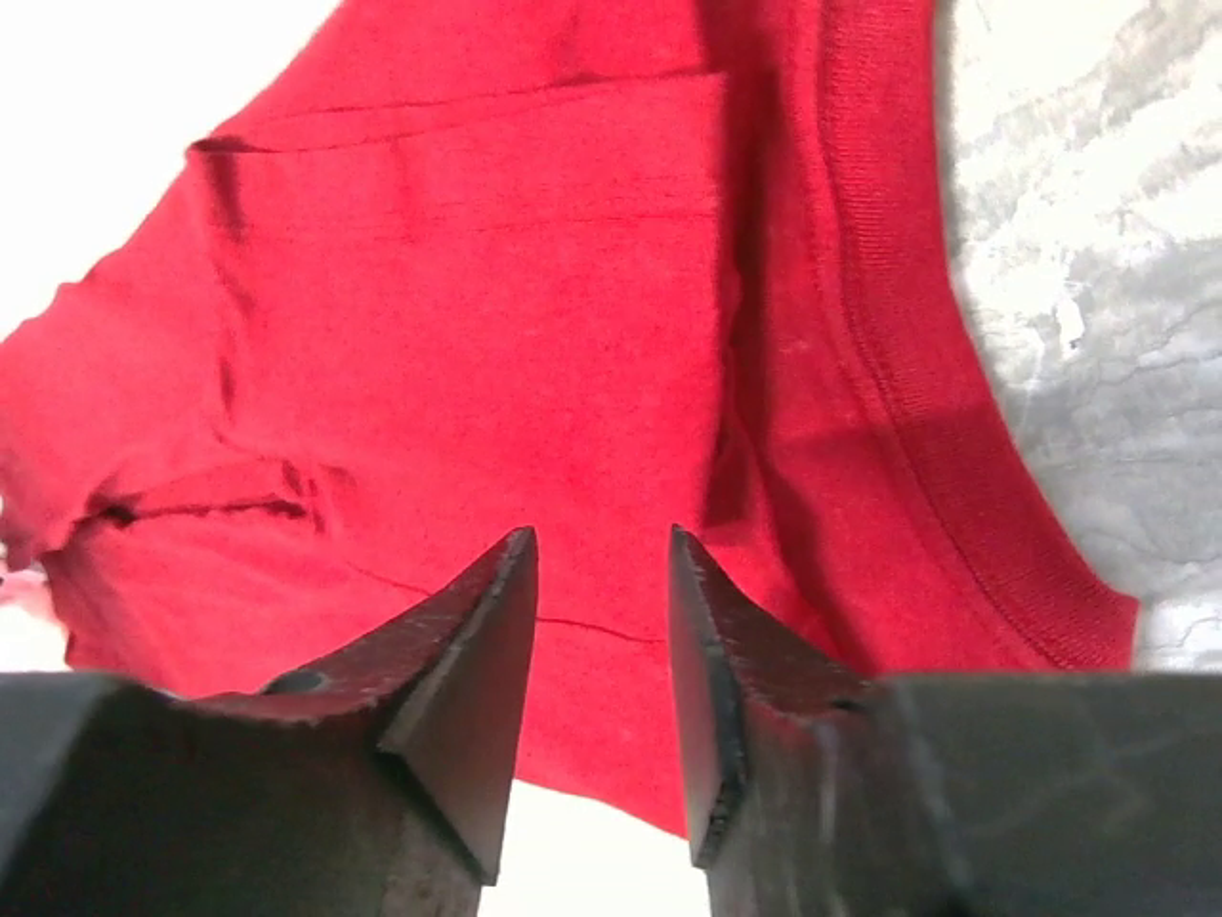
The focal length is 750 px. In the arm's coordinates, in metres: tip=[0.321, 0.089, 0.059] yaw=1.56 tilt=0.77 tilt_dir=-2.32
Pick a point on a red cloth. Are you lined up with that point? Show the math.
Red cloth: at (583, 268)
Going straight down, the gripper lands at: (695, 485)
Gap right in the picture ≈ -0.034 m
Gap up in the picture ≈ 0.047 m
Picture right, in the arm's axes = (cos(yaw), sin(yaw)) = (cos(1.56), sin(1.56)) = (0.011, 1.000)
Picture up, in the arm's axes = (-sin(yaw), cos(yaw)) = (-1.000, 0.011)
Move = gap right × picture right + gap up × picture up = -0.034 × (0.011, 1.000) + 0.047 × (-1.000, 0.011) = (-0.047, -0.033) m
New position = tip + move = (0.321, 0.089) + (-0.047, -0.033) = (0.274, 0.056) m
Length of the move = √((-0.047)² + (-0.033)²) = 0.057 m
Lined up (within 0.02 m)? 0.057 ≥ 0.02, so no
